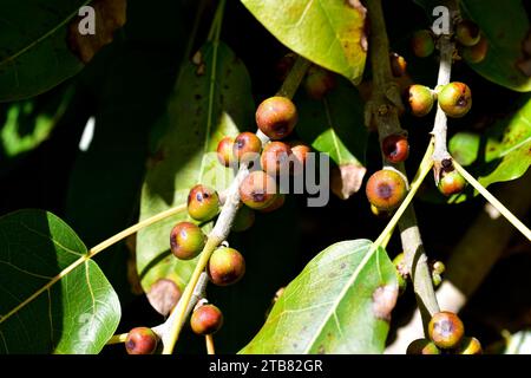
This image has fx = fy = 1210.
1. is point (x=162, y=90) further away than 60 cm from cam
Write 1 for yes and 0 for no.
0
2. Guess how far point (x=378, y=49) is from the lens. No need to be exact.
30 cm or so.
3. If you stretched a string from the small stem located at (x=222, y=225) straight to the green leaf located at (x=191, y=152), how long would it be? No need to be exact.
4 cm or so.
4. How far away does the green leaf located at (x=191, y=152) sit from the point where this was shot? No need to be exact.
Depth: 32 cm.
